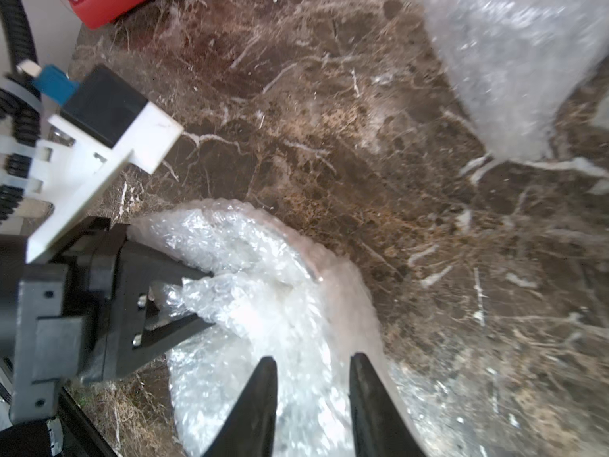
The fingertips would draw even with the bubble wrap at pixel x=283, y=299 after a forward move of 1.9 in.
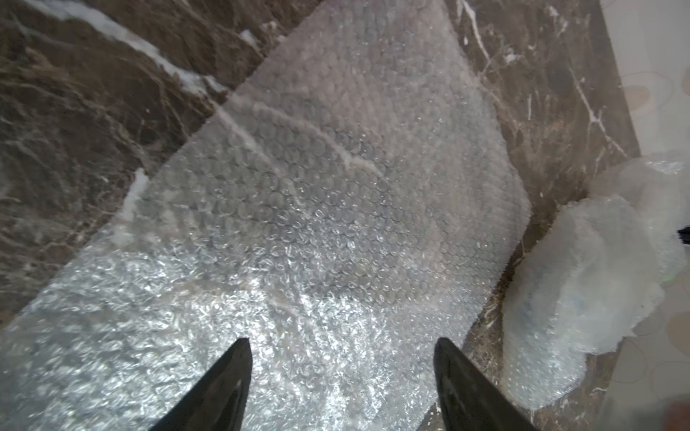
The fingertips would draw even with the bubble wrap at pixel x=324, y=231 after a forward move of 3.5 in.
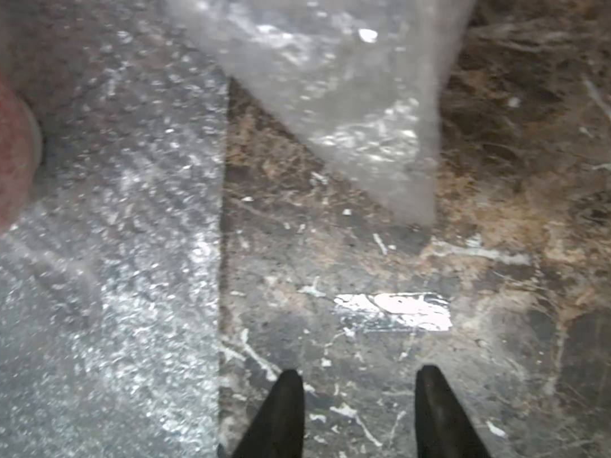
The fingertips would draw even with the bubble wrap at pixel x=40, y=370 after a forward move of 3.7 in.
